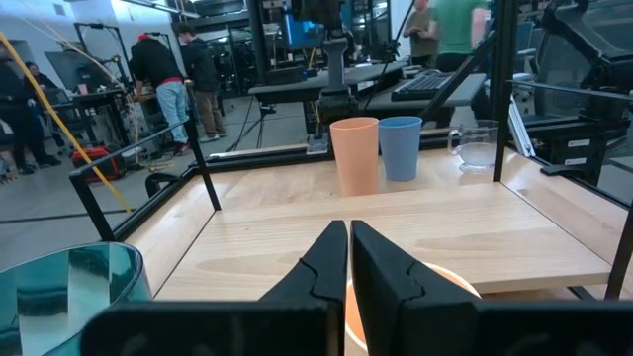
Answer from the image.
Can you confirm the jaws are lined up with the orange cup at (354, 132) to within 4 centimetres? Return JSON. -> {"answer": false}
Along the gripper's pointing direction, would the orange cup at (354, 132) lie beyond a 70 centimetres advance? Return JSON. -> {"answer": false}
